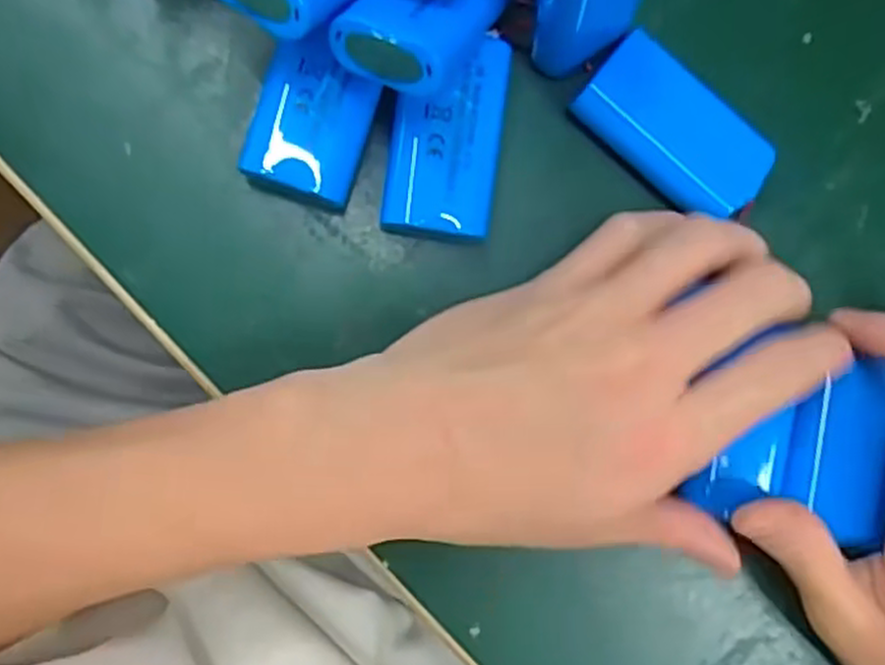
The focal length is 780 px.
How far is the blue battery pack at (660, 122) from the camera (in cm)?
27.5
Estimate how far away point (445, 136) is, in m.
0.257
